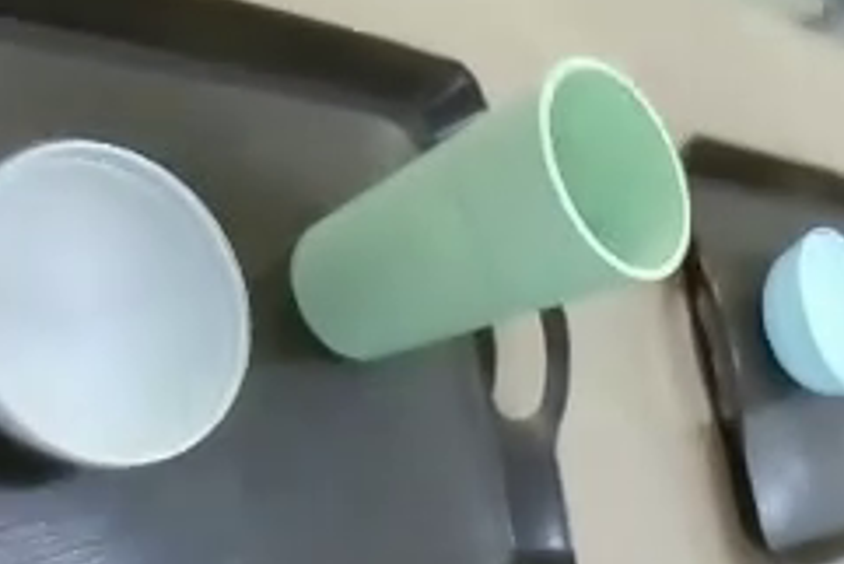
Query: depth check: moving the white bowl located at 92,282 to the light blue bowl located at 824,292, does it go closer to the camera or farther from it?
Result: farther
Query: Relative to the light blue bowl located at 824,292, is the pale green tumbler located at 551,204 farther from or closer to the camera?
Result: closer
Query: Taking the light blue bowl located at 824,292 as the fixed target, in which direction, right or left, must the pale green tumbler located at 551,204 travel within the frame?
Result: right
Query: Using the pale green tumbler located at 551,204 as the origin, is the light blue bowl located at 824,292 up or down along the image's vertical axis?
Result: down
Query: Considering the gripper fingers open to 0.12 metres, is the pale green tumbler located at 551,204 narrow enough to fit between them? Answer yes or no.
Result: yes
